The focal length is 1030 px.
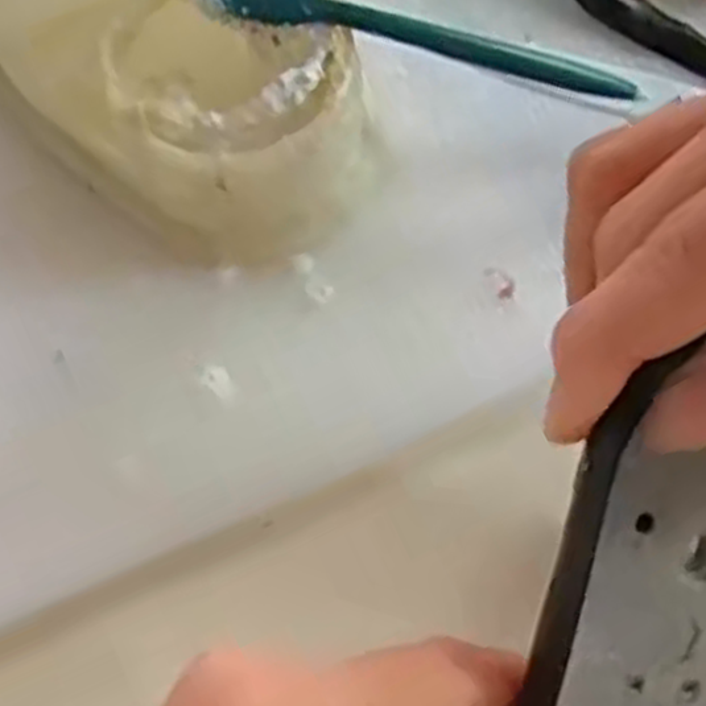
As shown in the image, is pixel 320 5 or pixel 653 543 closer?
pixel 653 543

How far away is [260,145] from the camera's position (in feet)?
0.884

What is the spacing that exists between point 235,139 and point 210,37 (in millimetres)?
46

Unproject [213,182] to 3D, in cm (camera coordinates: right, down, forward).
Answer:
(-3.7, -4.5, 27.2)

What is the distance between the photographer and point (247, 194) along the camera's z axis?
0.276m

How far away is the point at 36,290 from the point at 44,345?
0.69 inches

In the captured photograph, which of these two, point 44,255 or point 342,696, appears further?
point 44,255

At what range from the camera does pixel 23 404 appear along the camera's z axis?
0.936ft

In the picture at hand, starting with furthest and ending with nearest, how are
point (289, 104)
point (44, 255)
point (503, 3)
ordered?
point (503, 3) > point (44, 255) > point (289, 104)

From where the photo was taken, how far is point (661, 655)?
18.9 centimetres

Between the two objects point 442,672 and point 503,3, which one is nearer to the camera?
point 442,672

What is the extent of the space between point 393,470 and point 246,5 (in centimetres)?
13.1

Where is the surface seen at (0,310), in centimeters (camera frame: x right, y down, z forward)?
(-10.1, -1.2, 29.5)

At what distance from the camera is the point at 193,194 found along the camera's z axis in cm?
27.6

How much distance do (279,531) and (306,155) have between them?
10.3 cm

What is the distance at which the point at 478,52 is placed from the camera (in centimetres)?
28.6

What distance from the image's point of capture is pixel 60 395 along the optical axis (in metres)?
0.286

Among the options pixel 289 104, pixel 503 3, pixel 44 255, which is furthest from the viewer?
pixel 503 3

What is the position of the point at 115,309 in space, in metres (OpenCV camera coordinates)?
(-0.068, -0.012, 0.294)

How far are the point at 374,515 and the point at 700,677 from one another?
11.0 cm

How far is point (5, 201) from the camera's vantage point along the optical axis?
12.24 inches

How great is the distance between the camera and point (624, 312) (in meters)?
0.163

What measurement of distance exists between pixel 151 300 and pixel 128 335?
12 millimetres
